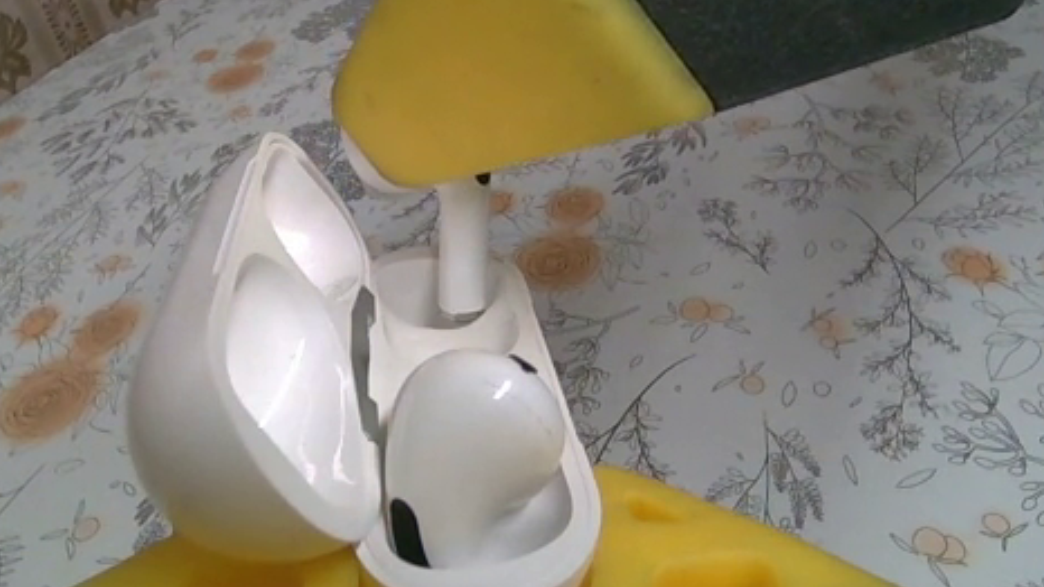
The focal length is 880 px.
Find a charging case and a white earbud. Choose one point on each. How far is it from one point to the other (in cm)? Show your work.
Charging case: at (283, 348), depth ~ 7.4 cm
White earbud: at (478, 422), depth ~ 6.9 cm
Offset across the image ~ 1.7 cm
Depth offset = 7.4 - 6.9 = 0.5 cm
Total distance = sqrt(offset across the image**2 + depth offset**2) = sqrt(1.7**2 + 0.5**2) = 1.8 cm
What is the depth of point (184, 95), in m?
0.582
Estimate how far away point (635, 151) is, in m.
0.439
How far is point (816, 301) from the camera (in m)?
0.333
